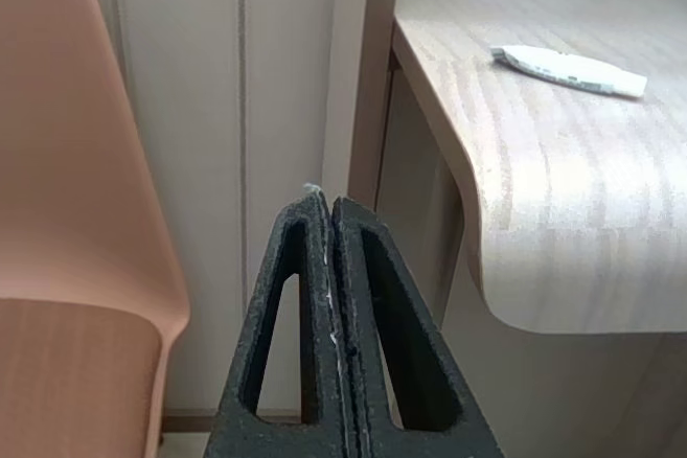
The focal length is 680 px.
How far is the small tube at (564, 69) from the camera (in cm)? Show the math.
True size ≈ 7.5 cm
Edges: (491, 51), (645, 89)
Apparent size = √((645 - 491)² + (89 - 51)²) = 159 px
Distance from the camera = focal length · true size / apparent size = 680 · 7.5 / 159 = 32.1 cm
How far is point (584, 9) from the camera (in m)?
0.409
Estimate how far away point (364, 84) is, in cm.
42.5
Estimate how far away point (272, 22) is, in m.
0.629
